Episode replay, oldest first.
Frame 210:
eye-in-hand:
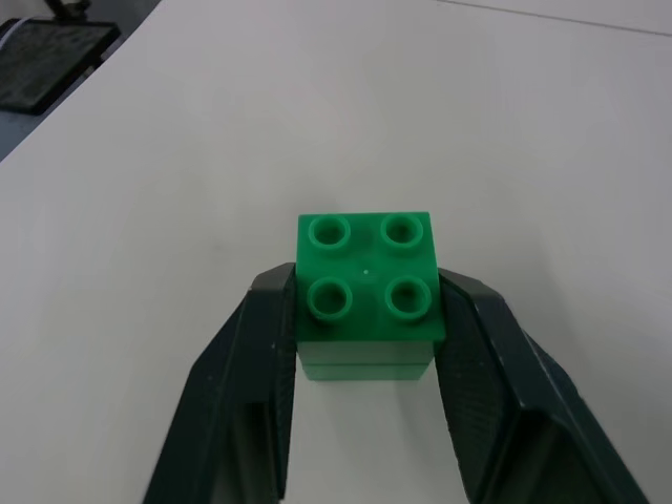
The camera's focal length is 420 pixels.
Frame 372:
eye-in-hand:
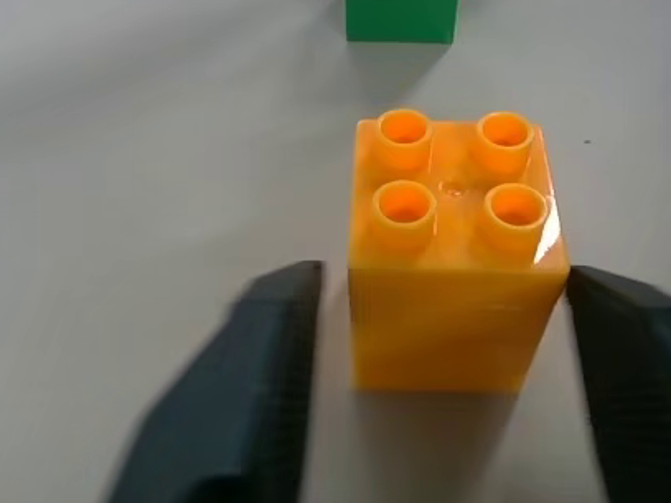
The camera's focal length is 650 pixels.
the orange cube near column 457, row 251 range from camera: 9.2 cm
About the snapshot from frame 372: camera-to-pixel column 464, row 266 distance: 9.0 cm
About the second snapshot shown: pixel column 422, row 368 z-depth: 11.3 cm
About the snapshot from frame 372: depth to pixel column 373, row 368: 11.8 cm
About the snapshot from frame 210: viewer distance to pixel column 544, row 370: 6.3 cm
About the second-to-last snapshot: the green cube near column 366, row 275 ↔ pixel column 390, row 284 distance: 0.6 cm
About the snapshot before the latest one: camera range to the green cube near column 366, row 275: 9.0 cm
